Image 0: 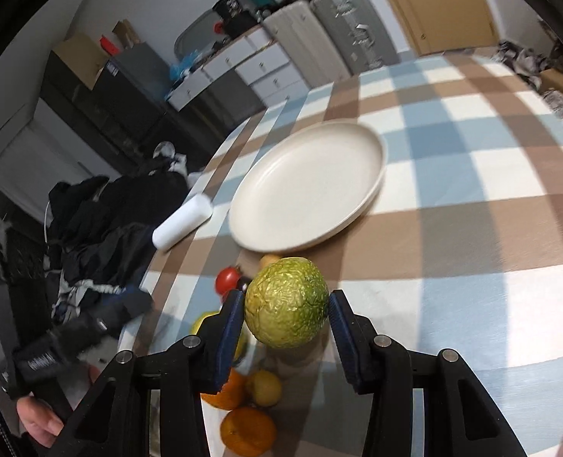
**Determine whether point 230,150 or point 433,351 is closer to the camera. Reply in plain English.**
Point 433,351 is nearer the lens.

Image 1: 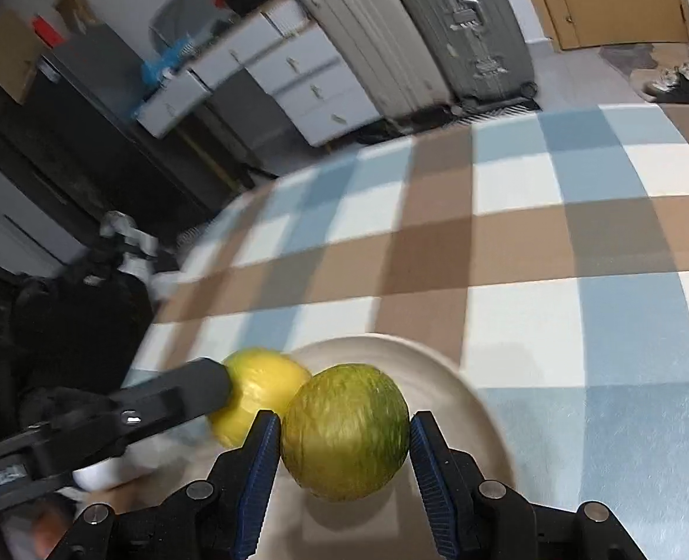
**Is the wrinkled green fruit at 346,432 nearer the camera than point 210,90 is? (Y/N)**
Y

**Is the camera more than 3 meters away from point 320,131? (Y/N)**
N

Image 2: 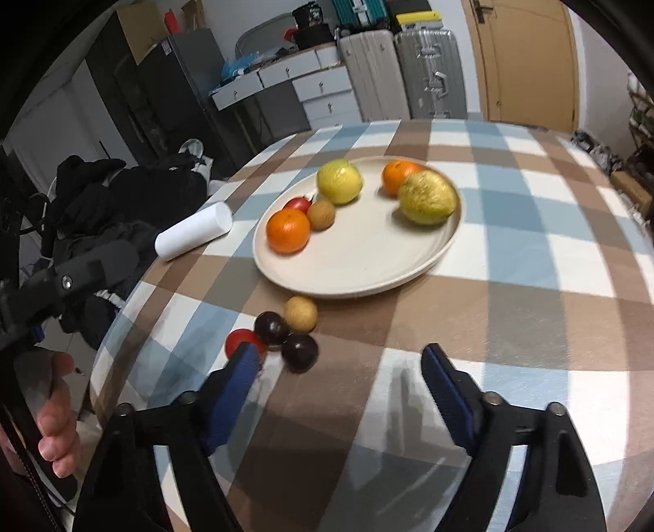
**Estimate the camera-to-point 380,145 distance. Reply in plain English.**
Point 380,145 sits about 0.363 meters away.

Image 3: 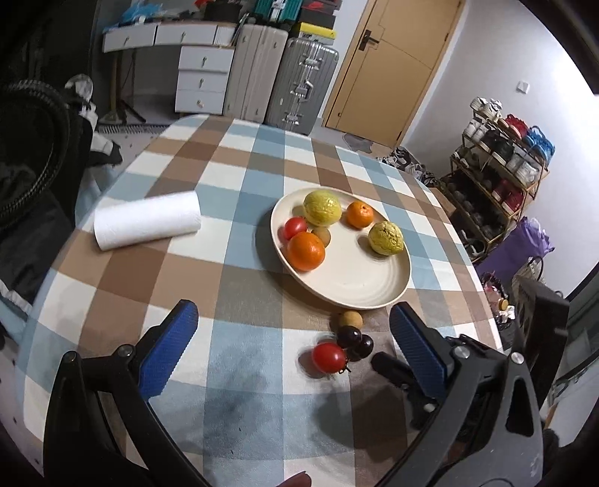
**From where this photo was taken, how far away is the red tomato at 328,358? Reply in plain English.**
Approximately 0.176 meters.

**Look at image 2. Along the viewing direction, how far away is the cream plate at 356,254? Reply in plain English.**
Its depth is about 0.215 meters.

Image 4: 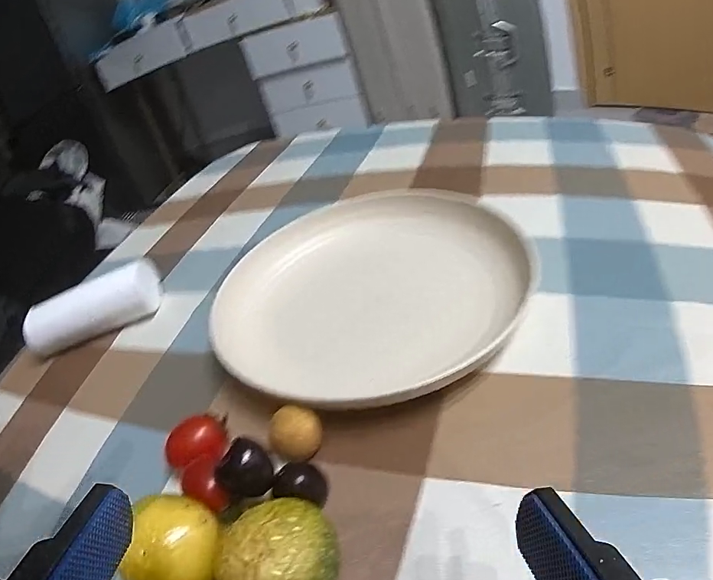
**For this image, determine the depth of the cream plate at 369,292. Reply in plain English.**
Roughly 0.302 meters.

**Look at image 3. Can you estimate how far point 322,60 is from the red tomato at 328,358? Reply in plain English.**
roughly 1.552 meters

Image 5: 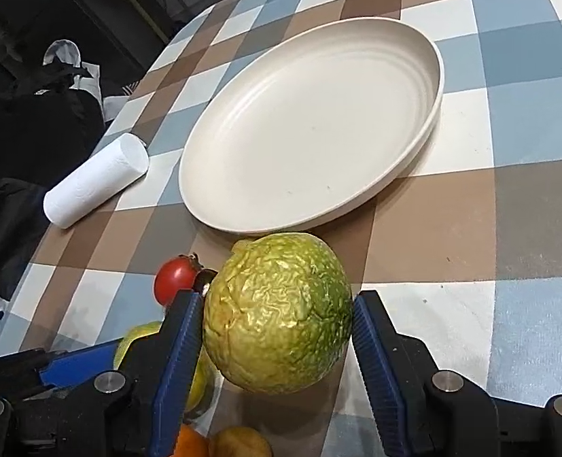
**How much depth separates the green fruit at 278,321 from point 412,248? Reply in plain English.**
Roughly 0.100 meters.

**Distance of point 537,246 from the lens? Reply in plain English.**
0.164 meters.

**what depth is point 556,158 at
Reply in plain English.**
It's about 0.179 meters away.

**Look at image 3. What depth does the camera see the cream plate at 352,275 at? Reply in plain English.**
0.277 meters, roughly.

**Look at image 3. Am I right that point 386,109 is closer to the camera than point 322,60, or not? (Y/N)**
N

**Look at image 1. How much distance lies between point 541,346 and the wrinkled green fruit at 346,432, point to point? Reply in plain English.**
Around 0.120 meters, point to point.

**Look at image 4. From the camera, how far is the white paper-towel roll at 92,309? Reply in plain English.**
The depth is 0.335 meters.

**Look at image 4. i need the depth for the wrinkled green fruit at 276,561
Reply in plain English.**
I'd estimate 0.135 meters.

